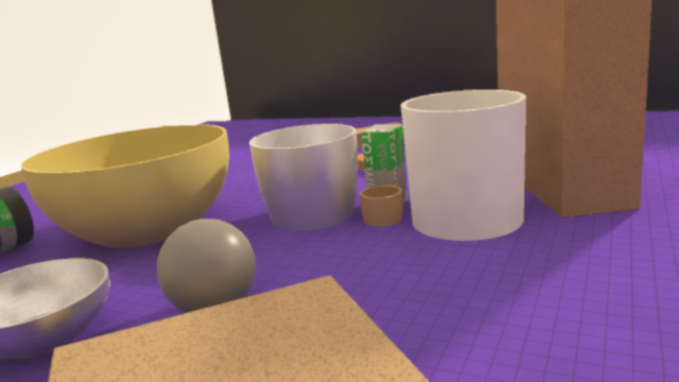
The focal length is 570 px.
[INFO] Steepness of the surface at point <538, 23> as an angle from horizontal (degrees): 90 degrees
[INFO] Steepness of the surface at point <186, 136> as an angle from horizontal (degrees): 87 degrees
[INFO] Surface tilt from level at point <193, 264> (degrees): 63 degrees
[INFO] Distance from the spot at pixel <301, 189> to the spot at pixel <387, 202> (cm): 6.7 centimetres
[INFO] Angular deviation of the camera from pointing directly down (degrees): 73 degrees
